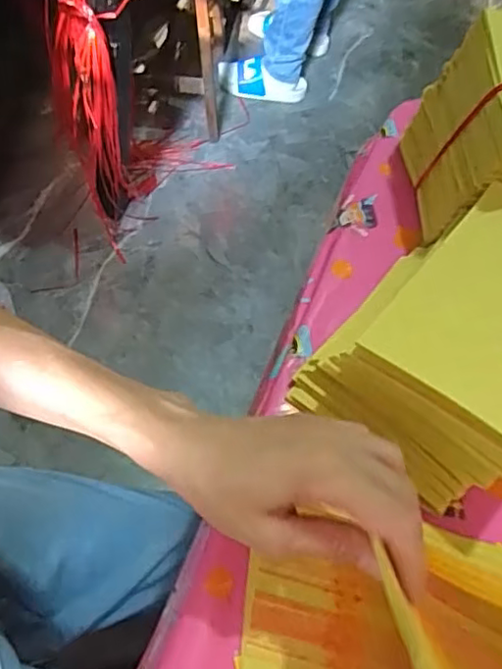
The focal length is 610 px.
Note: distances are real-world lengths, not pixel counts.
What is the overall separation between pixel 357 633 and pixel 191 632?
9.7cm

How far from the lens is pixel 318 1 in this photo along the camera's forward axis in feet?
4.433

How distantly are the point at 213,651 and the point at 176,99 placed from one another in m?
1.407

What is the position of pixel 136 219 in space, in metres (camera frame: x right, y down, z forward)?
(-0.270, -0.272, 1.373)

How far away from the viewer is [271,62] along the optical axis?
152.0 centimetres

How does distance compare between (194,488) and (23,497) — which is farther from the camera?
(23,497)

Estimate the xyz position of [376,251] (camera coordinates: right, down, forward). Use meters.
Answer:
(0.098, -0.072, 0.521)

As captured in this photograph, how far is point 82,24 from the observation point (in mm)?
907

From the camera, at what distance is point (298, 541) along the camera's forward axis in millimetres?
326

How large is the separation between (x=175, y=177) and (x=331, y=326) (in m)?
1.065

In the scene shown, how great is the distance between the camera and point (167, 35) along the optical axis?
1.584m

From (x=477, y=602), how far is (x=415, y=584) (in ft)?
0.381

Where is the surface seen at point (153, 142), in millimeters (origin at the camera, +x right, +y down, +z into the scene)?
(-253, -494, 1493)

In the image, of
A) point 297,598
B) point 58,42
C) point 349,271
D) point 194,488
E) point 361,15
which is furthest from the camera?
point 361,15

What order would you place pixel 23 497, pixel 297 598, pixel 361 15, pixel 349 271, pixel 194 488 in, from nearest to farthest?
pixel 194 488 → pixel 297 598 → pixel 349 271 → pixel 23 497 → pixel 361 15

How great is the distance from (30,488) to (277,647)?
30.4 centimetres

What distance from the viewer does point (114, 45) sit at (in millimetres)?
948

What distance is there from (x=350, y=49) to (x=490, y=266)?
4.899 feet

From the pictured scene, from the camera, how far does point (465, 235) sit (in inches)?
16.94

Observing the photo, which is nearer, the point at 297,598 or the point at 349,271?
the point at 297,598

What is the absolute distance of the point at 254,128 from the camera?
61.56 inches

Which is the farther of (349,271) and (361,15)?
(361,15)

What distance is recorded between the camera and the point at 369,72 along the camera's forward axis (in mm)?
1673
